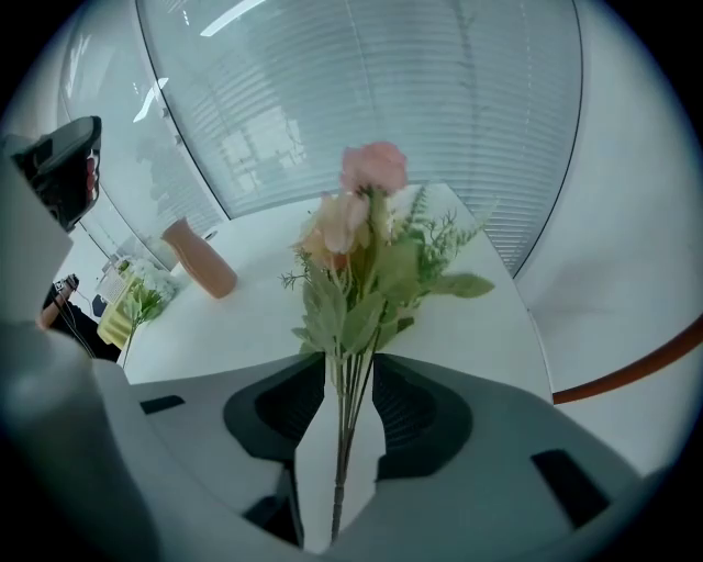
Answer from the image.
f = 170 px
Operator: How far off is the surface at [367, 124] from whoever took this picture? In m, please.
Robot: Around 0.278 metres.
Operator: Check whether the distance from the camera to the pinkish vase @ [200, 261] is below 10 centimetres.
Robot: Nope.
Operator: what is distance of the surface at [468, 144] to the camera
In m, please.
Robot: Roughly 0.261 metres from the viewpoint.
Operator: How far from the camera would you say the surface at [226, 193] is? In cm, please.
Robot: It's roughly 44.2 centimetres from the lens.
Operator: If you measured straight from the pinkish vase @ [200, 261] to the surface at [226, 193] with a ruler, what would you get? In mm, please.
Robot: Looks like 400 millimetres.
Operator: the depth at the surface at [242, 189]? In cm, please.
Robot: The camera is 43.0 centimetres from the surface at [242, 189].
